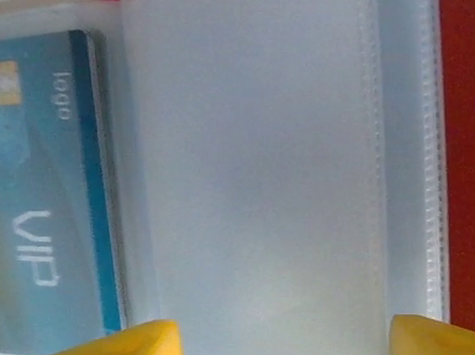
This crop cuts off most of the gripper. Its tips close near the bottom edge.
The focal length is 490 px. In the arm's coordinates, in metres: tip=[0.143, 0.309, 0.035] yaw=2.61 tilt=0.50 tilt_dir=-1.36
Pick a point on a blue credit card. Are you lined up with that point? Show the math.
Blue credit card: pixel (14, 105)
Where the gripper would land: (302, 320)
Gap right in the picture ≈ -0.075 m
Gap up in the picture ≈ 0.049 m
Picture right, in the arm's axes = (cos(yaw), sin(yaw)) = (cos(2.61), sin(2.61)) = (-0.862, 0.507)
Picture up, in the arm's axes = (-sin(yaw), cos(yaw)) = (-0.507, -0.862)
Move = gap right × picture right + gap up × picture up = -0.075 × (-0.862, 0.507) + 0.049 × (-0.507, -0.862) = (0.040, -0.080) m
Goal = tip + move = (0.143, 0.309) + (0.040, -0.080) = (0.183, 0.229) m
Length of the move = √(0.040² + (-0.080)²) = 0.089 m
Lined up (within 0.02 m)? 0.089 ≥ 0.02, so no
